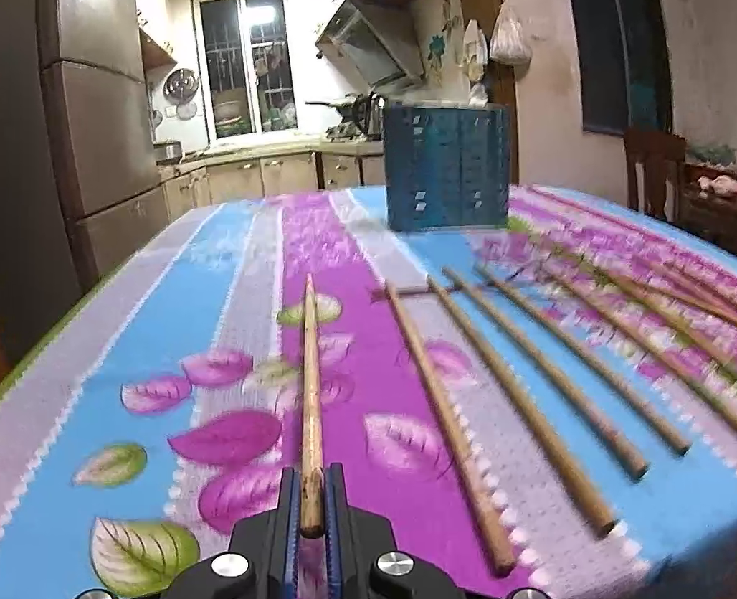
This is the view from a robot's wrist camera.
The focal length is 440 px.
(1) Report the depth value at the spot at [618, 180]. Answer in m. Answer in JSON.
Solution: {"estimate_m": 1.812}
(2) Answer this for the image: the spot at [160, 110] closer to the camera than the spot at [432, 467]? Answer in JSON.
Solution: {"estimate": false}
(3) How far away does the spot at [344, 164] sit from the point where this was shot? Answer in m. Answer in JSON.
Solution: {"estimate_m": 2.054}
